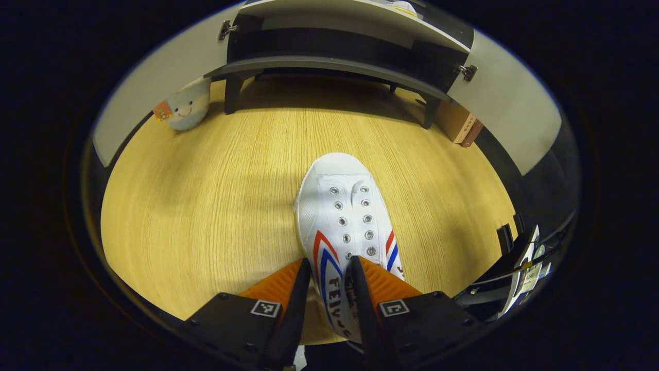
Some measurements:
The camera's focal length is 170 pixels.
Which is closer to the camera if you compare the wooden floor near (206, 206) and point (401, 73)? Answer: The wooden floor near (206, 206)
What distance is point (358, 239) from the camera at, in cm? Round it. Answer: 14 centimetres
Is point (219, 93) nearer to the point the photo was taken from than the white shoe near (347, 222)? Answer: No
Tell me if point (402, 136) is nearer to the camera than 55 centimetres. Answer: Yes
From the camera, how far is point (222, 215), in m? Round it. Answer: 0.15 metres
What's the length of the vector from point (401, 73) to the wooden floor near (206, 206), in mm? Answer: 431 millimetres
